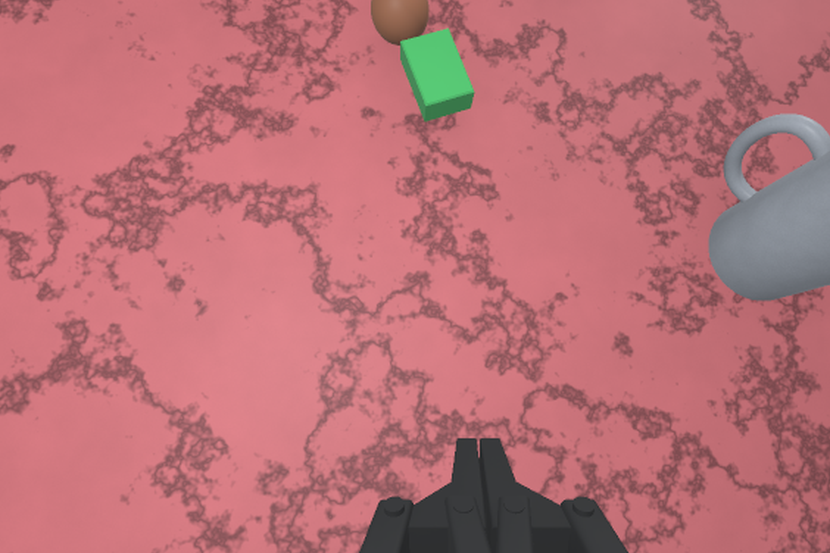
The gap between the jaw tips and the mug is about 23.8cm.
To line up with the ball, the gripper must shift left.
The end effector points straight at the block after shifting 1.4cm left and 12.3cm up.
Judging by the wrist camera, the tool tip reaches alignment with the ball by moving up.
The fingertips would draw even with the ball after a forward move of 24.5cm.
From the current fingertip position, the spot at pixel (771, 530) is reached by moving 20.5cm right, 15.1cm down and 11.6cm forward.
Distance from the claw tips to the spot at pixel (350, 331) is estimated at 18.1cm.
From the lens, the block is about 30.1cm away.
